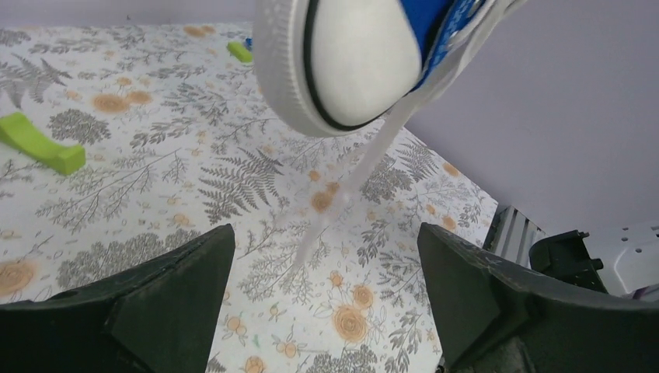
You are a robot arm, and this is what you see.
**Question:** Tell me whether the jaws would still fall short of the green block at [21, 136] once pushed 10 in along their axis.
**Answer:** nope

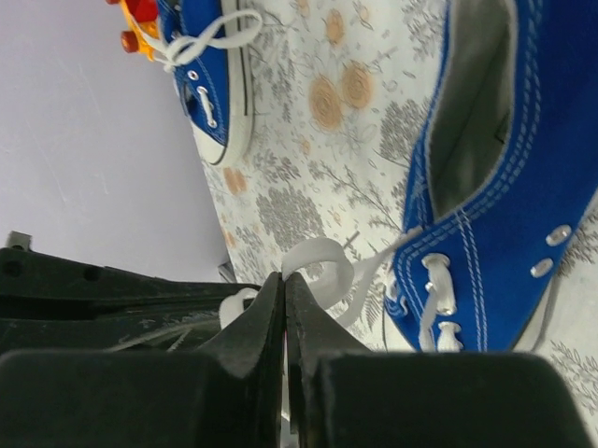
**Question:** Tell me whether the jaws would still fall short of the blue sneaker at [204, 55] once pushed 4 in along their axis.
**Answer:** yep

